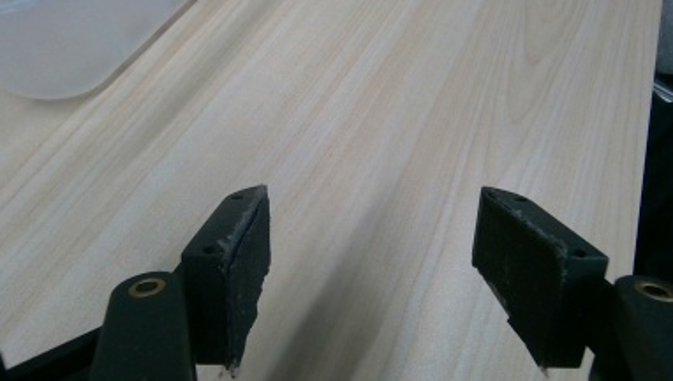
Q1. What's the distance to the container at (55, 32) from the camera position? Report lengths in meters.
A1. 0.117 meters.

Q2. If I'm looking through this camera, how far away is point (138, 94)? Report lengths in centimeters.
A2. 15.2 centimeters.

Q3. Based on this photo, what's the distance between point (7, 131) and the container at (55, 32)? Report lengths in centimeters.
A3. 4.6 centimeters.

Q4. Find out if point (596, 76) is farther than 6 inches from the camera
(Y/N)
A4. Y.

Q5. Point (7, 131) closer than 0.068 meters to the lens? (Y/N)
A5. N.

